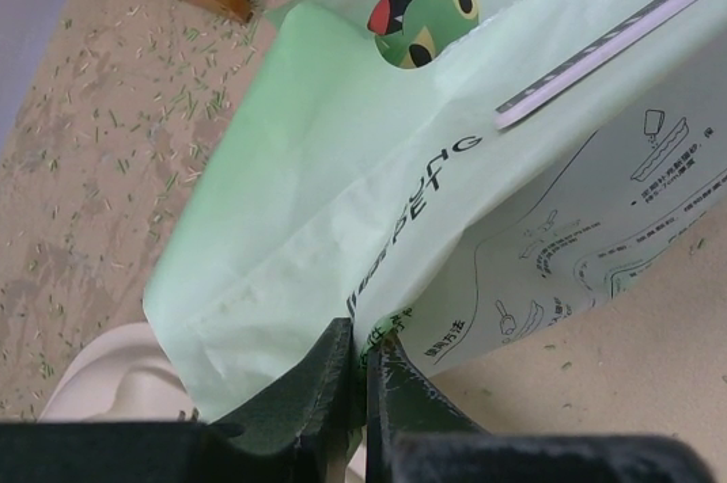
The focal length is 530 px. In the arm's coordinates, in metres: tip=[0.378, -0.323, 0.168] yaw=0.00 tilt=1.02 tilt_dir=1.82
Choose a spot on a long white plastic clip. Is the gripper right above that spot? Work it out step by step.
Long white plastic clip: pixel (658, 12)
Spot straight below the gripper: (476, 323)
Error right in the image ~ 0.078 m
Error up in the image ~ 0.067 m
Image right, in the arm's axes = (cos(yaw), sin(yaw)) = (cos(0.00), sin(0.00)) = (1.000, 0.000)
Image up, in the arm's axes = (-sin(yaw), cos(yaw)) = (0.000, 1.000)
Move = error right * image right + error up * image up = 0.078 * (1.000, 0.000) + 0.067 * (0.000, 1.000) = (0.078, 0.067) m
Goal = tip + move = (0.378, -0.323) + (0.078, 0.067) = (0.456, -0.256) m
Distance to move = sqrt(0.078**2 + 0.067**2) = 0.103 m
Lined up (within 0.02 m)? 0.103 >= 0.02, so no
